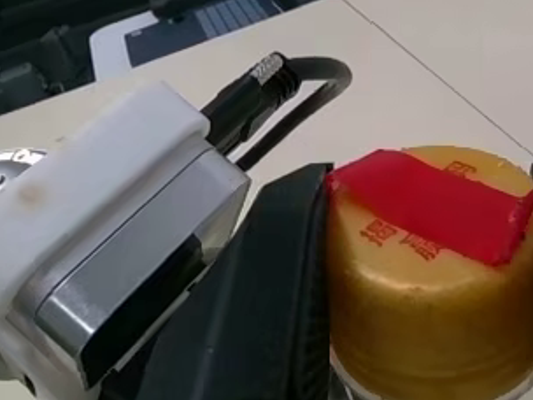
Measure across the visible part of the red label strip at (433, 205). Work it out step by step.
Physical span ≈ 2.6 cm
Opposite edges: (329, 179), (525, 229)
Span in the image = √((525 - 329)² + (229 - 179)²) = 202 px
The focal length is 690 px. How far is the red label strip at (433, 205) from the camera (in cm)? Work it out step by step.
Distance = focal length × physical span / span in the image = 690 × 2.6 / 202 = 8.9 cm
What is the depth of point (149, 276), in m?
0.109
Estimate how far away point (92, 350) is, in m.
0.105
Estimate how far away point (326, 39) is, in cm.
61.8
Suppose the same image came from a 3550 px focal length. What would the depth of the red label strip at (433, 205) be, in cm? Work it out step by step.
Distance = focal length × physical span / span in the image = 3550 × 2.6 / 202 = 45.7 cm
